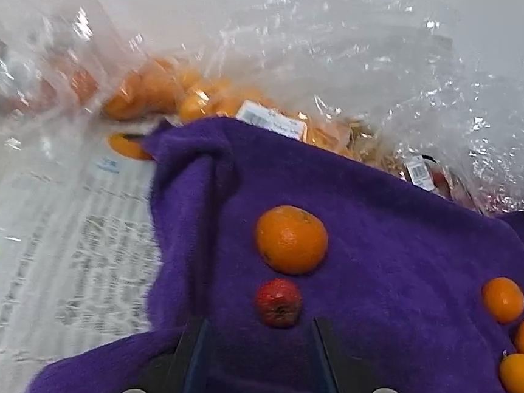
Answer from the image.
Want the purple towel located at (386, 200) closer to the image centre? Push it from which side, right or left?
Right.
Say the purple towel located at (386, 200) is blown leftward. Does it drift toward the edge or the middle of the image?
The middle.
